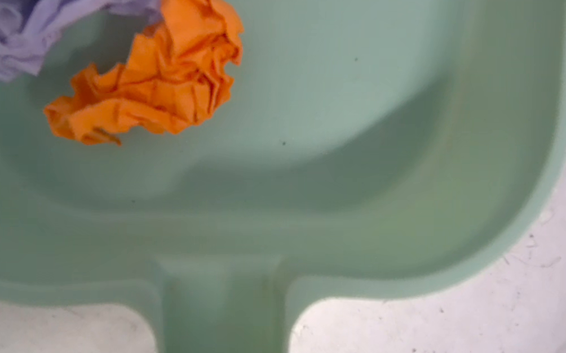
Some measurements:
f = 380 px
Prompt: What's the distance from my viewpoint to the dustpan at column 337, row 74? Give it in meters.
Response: 0.101 m.

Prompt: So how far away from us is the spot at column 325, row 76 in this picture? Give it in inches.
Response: 4.0 in.

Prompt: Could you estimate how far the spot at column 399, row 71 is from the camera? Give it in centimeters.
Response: 10.4 cm.

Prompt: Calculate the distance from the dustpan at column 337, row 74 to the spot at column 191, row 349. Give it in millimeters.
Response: 71 mm.

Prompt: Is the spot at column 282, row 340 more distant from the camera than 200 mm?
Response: No.

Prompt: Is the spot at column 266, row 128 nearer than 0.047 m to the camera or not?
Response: No.

